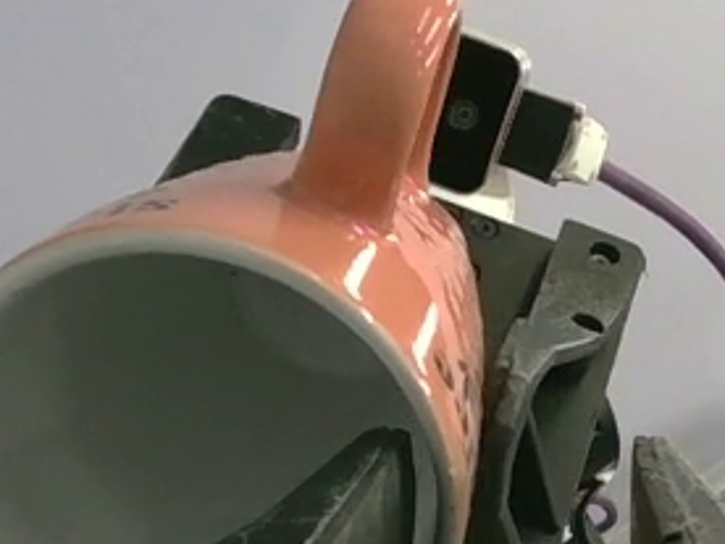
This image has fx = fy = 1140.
The spot at (363, 416) sits 0.206 m from the camera.
From the lens, the spot at (600, 222) is about 0.882 m away.
The image puts the spot at (371, 471) at a depth of 0.125 m.
